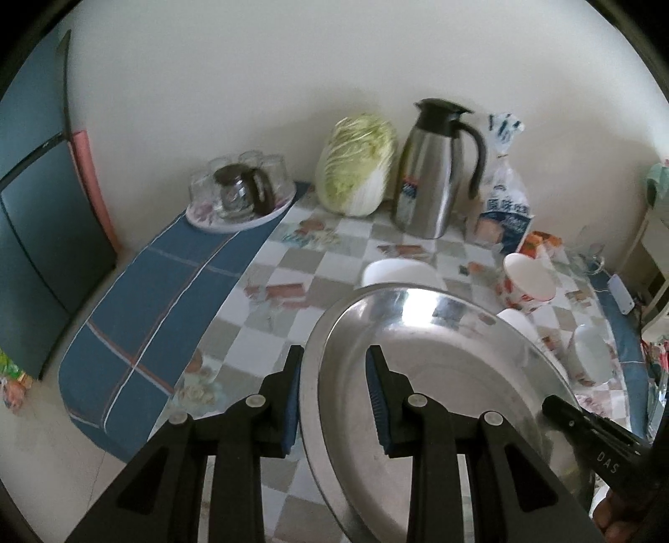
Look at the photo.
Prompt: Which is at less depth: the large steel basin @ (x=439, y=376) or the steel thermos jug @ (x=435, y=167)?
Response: large steel basin

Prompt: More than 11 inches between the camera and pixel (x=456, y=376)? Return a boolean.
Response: false

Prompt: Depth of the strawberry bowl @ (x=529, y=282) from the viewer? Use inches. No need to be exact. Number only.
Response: 14

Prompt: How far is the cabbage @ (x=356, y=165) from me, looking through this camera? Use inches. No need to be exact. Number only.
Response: 16

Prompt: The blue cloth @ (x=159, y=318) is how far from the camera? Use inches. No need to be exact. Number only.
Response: 13

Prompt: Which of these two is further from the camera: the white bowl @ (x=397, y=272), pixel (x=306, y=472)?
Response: white bowl @ (x=397, y=272)

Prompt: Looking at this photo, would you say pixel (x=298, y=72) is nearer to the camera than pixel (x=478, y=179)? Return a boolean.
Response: false

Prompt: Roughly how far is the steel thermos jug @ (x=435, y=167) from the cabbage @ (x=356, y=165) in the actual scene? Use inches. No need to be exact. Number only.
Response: 6

